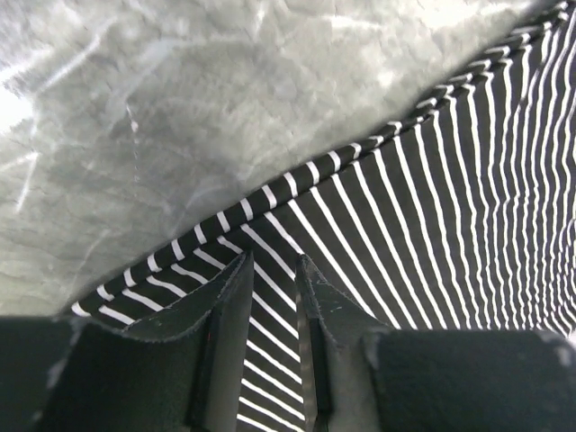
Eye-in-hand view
Looking through the camera, the point at (53, 126) is about 10 centimetres away.
From where the picture was taken, the point at (84, 252) is about 12 centimetres away.
Relative to the point at (294, 272), the point at (490, 169) is further back by 3 centimetres.
The point at (397, 91) has a depth from the camera of 14 centimetres.
The range from the camera to the point at (281, 23) is 11 centimetres.
The point at (210, 98) has a depth from the camera of 11 centimetres.
